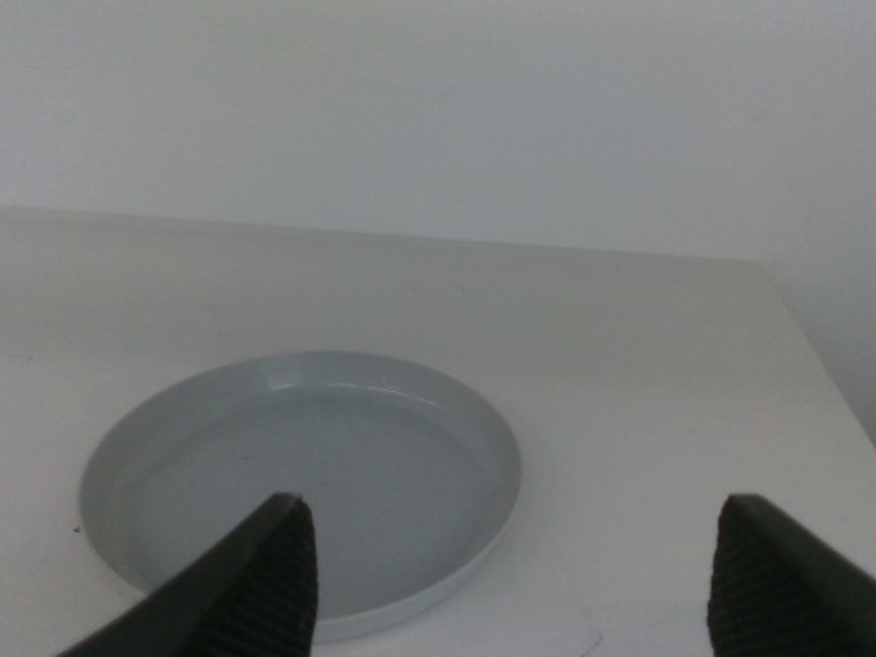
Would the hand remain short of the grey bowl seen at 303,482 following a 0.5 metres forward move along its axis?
no
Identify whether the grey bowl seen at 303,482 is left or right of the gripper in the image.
left
